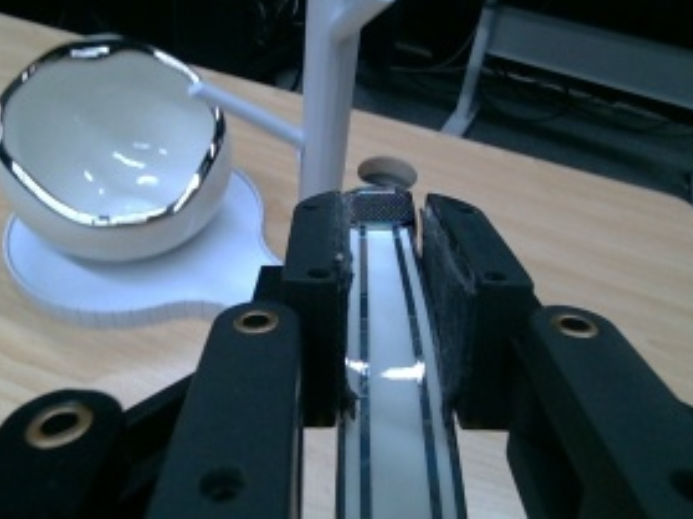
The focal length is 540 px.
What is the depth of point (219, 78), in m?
0.55
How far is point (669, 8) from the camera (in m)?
1.52
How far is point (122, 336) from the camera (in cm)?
31.0
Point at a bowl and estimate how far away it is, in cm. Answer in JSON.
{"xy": [108, 145], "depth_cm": 35.8}
